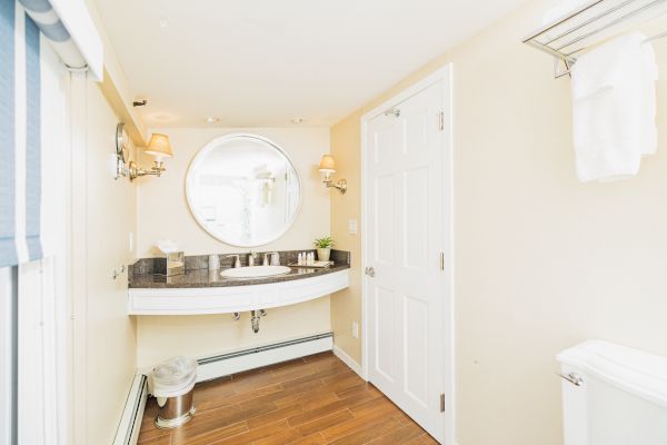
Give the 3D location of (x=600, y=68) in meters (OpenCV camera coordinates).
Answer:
(0.81, -0.47, 0.91)

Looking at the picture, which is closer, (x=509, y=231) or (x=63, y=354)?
(x=63, y=354)

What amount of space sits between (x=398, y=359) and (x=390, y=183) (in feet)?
3.93

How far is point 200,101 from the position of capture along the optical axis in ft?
6.77

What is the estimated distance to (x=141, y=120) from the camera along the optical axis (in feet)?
7.34

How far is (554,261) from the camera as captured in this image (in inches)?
46.8

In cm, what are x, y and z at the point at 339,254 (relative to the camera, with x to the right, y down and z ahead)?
(6, 29, 272)

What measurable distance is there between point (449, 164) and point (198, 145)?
2.03 meters

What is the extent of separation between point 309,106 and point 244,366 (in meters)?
2.18

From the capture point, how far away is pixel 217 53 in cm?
154

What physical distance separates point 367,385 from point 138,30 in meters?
2.55

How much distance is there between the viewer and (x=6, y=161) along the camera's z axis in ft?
2.13

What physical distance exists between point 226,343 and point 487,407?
1.99 m

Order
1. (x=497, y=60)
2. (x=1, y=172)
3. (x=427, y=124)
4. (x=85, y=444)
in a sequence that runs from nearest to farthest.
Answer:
(x=1, y=172)
(x=85, y=444)
(x=497, y=60)
(x=427, y=124)

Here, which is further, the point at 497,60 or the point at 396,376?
the point at 396,376

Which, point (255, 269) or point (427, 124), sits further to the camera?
point (255, 269)

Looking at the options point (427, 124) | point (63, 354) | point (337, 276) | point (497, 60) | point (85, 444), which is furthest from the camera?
point (337, 276)

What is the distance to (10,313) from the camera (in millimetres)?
815

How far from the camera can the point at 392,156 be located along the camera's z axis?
2053 millimetres

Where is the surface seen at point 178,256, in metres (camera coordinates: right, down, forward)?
(-1.20, 0.26, 2.33)

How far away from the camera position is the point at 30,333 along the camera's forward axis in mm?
833

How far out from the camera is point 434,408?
173 cm

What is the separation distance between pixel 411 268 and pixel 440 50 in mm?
1249
